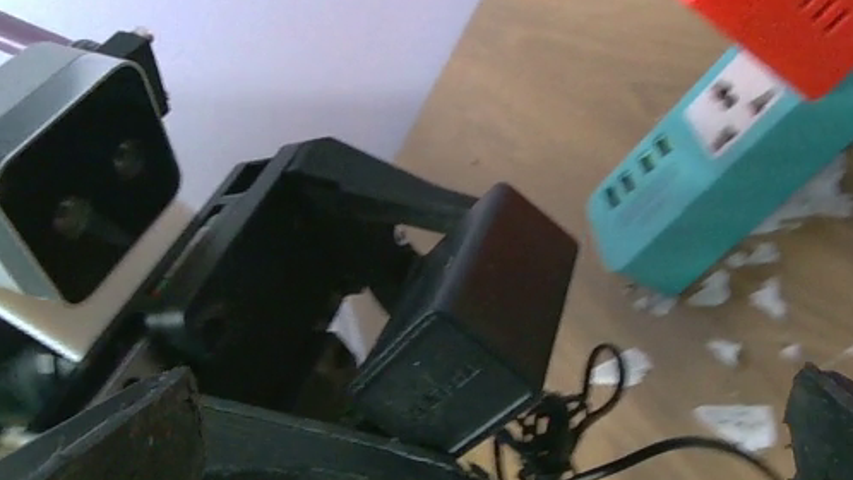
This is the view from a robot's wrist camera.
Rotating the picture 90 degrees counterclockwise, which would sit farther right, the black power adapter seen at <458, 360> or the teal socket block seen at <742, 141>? The black power adapter.
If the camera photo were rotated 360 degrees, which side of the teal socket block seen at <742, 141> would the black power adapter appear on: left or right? Left.
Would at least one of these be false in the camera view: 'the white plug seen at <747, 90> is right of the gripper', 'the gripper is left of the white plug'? No.
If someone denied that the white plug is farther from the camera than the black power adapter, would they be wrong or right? Wrong.
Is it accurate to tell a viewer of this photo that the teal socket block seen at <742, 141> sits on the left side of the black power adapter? No.
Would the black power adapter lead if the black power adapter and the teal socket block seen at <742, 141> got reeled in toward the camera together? Yes.
